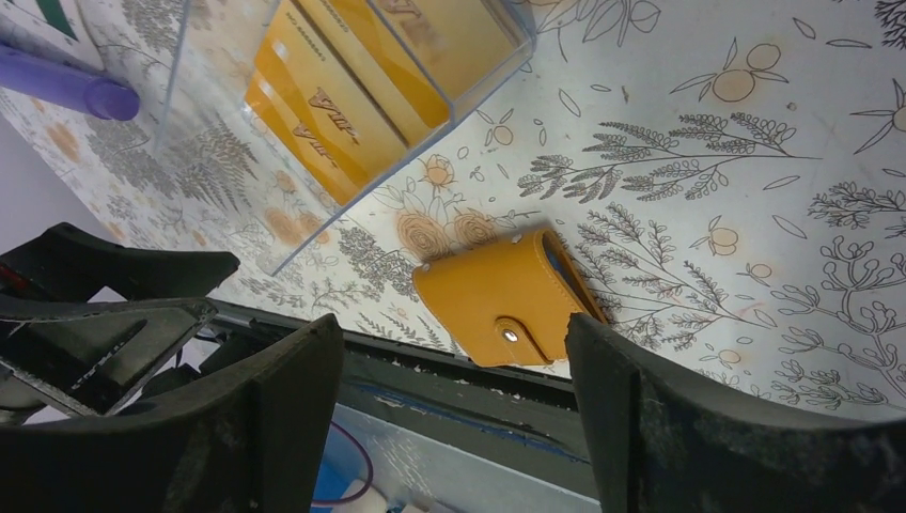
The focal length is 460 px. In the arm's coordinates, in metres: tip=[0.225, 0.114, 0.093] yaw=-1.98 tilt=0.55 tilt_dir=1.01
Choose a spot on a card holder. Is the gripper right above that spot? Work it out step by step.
Card holder: at (504, 291)
Going straight down, the gripper lands at: (561, 178)
Offset right in the picture ≈ -0.013 m
Offset up in the picture ≈ -0.067 m
Picture right, in the arm's axes = (cos(yaw), sin(yaw)) = (cos(-1.98), sin(-1.98)) = (-0.398, -0.917)
Picture up, in the arm's axes = (-sin(yaw), cos(yaw)) = (0.917, -0.398)
Move = offset right · picture right + offset up · picture up = -0.013 · (-0.398, -0.917) + (-0.067) · (0.917, -0.398) = (-0.056, 0.039) m
Goal = tip + move = (0.225, 0.114) + (-0.056, 0.039) = (0.169, 0.153) m
Distance to move = √((-0.056)² + 0.039²) = 0.068 m
Lined up (within 0.02 m)? 0.068 ≥ 0.02, so no
